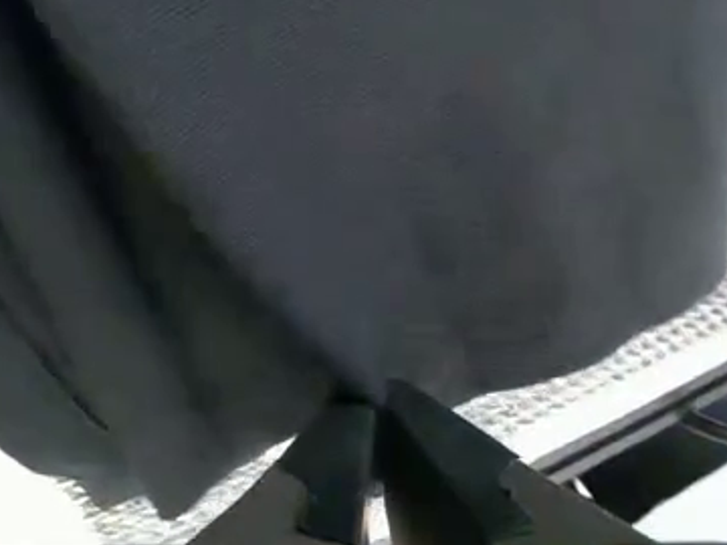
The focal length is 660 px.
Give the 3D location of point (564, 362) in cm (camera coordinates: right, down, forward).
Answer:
(4.6, 2.1, 15.4)

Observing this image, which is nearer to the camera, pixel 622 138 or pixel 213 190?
pixel 213 190

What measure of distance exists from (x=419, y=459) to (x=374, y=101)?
0.06 metres

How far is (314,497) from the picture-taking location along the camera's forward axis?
6.3cm

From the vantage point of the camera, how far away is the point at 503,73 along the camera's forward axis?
0.11 m

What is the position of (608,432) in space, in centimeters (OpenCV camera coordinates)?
(8.0, 5.3, 21.8)

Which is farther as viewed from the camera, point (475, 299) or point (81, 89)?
point (475, 299)

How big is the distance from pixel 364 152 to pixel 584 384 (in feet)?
0.39

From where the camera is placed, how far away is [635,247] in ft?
0.49

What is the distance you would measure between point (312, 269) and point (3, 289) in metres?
0.05

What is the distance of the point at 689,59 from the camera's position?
0.422 feet

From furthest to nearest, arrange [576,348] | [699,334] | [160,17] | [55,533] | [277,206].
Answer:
[699,334], [576,348], [55,533], [277,206], [160,17]

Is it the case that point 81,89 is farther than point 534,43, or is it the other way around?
point 534,43

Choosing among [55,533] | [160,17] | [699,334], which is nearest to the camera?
[160,17]

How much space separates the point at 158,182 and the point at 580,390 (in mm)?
144

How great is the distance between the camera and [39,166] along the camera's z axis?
0.09 meters

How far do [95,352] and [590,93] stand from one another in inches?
3.91

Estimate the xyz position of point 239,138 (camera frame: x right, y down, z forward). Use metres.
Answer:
(-0.019, -0.020, 0.098)

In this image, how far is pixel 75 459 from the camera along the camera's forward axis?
4.49 inches

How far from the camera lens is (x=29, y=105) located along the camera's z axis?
0.09 meters

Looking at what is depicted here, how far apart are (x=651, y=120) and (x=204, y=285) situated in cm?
9.2

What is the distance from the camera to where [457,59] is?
0.11 metres

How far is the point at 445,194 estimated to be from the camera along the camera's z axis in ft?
0.40
